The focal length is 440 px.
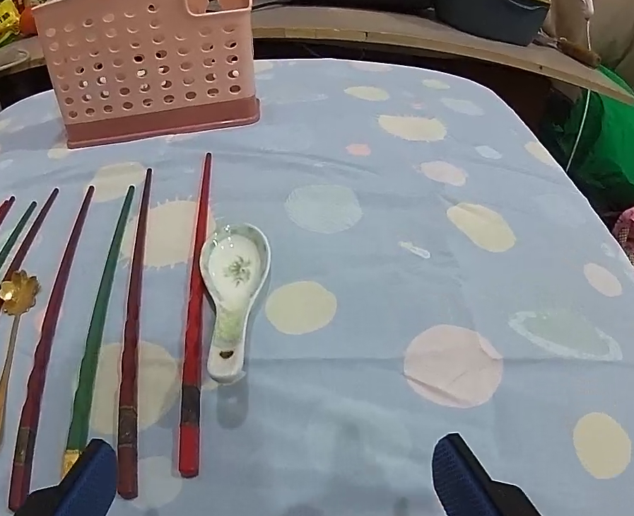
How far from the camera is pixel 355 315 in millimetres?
212

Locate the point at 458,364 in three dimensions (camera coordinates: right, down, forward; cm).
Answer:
(6.6, 4.7, 19.2)

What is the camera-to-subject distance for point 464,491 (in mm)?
88

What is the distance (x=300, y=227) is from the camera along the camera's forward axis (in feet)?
0.856

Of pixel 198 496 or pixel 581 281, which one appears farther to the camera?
pixel 581 281

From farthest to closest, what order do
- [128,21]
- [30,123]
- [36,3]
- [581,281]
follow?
1. [36,3]
2. [30,123]
3. [128,21]
4. [581,281]

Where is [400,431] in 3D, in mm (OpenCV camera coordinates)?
(35, 69, 167)

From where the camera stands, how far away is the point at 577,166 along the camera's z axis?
80.9cm

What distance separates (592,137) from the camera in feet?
2.481

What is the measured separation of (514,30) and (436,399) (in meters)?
0.728

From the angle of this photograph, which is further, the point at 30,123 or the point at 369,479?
the point at 30,123

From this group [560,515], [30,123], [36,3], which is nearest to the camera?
[560,515]

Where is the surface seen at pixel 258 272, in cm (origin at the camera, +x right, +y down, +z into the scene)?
(-3.1, 0.7, 23.2)

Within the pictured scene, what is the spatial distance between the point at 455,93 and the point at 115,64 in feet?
1.190

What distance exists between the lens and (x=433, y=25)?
68.8 centimetres

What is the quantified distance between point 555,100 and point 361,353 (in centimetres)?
84.8

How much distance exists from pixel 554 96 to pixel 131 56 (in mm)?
810

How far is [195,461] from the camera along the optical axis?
0.151m

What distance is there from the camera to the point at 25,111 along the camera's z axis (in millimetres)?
461

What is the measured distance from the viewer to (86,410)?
6.52 inches

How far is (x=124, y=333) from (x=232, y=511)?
105 millimetres

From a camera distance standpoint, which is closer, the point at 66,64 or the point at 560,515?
the point at 560,515

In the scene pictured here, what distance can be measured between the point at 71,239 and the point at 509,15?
73.9cm
